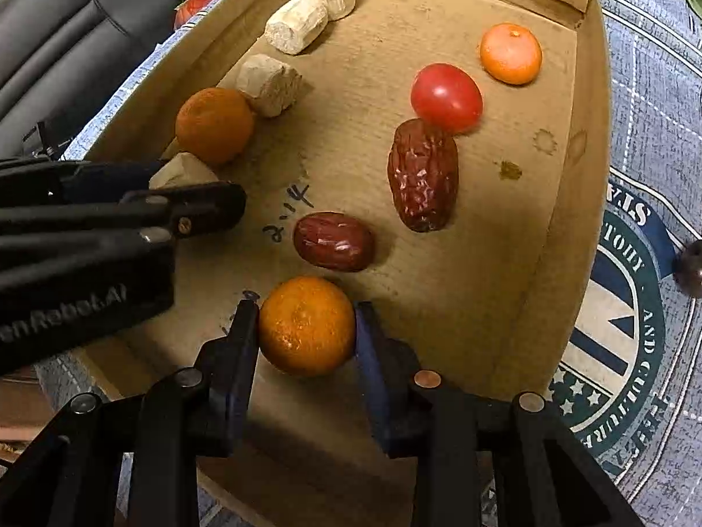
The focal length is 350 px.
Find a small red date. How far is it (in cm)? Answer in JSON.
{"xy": [333, 240], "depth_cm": 12.2}
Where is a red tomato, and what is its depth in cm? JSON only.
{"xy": [447, 97], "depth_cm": 12.9}
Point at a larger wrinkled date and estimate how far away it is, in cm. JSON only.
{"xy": [422, 183], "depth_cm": 11.9}
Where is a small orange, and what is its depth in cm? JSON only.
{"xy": [307, 326], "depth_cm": 10.5}
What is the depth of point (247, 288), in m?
0.142
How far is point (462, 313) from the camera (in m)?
0.119
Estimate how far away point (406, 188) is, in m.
0.124
